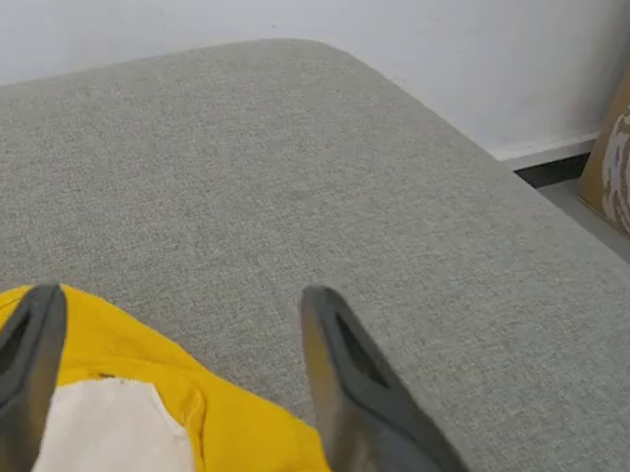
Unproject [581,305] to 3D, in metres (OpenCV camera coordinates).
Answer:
(0.115, 0.030, 0.302)

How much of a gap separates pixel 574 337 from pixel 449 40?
0.551 m

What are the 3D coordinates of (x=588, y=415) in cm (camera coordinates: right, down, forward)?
(10.1, 6.7, 25.7)

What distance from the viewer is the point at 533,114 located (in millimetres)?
908

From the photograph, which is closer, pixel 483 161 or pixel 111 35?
pixel 483 161

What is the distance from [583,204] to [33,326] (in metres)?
0.941

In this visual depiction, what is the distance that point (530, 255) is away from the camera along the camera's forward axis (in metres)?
0.323

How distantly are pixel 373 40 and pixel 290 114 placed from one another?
342 millimetres

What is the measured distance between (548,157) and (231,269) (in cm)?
76.9

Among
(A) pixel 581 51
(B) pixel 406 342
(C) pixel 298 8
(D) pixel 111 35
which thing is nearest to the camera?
(B) pixel 406 342

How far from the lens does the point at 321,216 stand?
322 mm

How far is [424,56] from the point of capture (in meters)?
0.761

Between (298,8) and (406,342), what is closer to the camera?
(406,342)

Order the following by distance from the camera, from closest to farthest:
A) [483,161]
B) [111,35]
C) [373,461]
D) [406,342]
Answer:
[373,461], [406,342], [483,161], [111,35]

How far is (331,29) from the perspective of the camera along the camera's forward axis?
0.680m

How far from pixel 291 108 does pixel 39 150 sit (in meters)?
0.168

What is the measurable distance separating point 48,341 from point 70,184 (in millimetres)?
251

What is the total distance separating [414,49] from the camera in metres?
0.747

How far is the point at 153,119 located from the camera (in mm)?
387

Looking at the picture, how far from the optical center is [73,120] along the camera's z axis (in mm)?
382

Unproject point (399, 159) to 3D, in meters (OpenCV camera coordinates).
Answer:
(0.048, -0.045, 0.381)

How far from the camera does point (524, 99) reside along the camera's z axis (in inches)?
34.73
